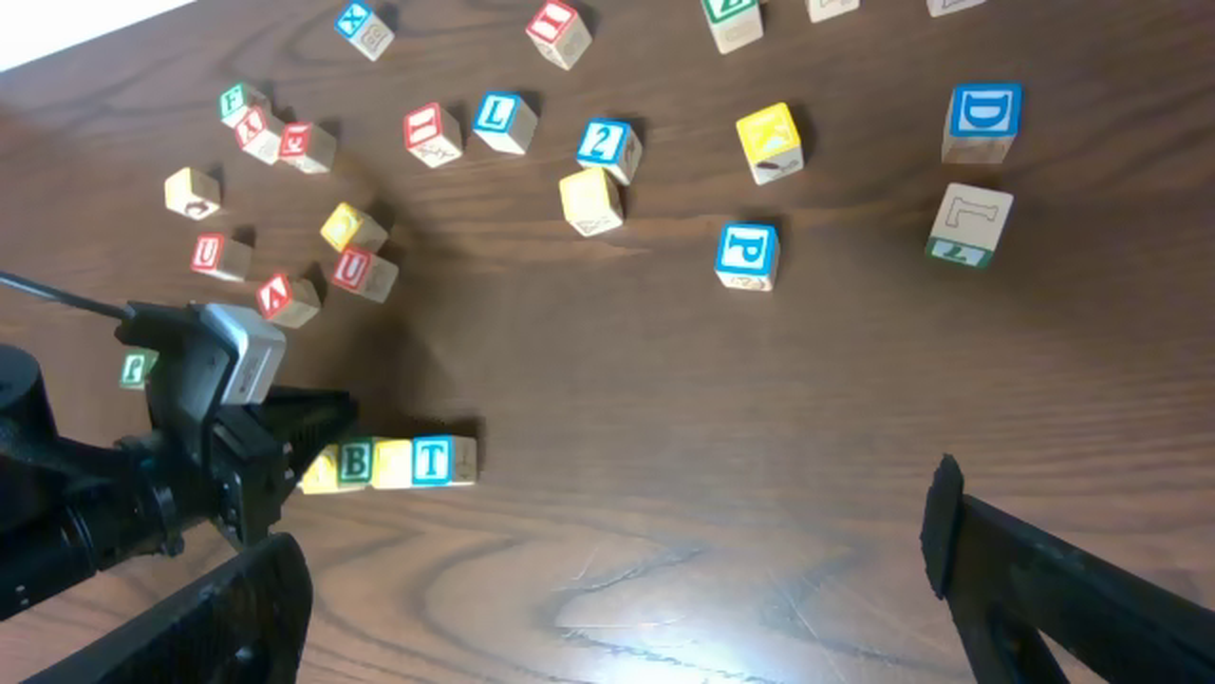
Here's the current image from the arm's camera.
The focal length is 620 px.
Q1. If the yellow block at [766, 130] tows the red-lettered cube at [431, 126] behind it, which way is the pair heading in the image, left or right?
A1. right

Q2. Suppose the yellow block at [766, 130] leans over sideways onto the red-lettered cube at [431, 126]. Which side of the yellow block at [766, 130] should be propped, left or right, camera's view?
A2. left

